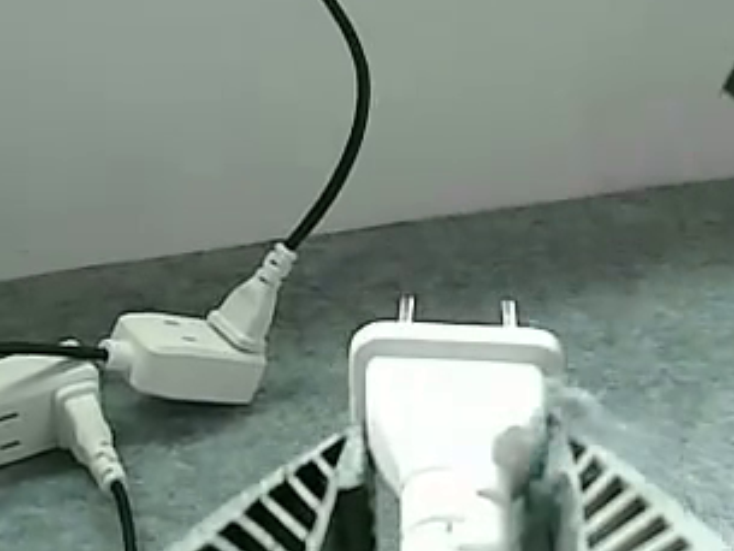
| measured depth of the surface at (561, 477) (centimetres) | 12 |
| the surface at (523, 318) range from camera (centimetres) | 47 |
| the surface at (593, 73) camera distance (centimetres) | 57 |
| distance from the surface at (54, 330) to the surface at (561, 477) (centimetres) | 36 |
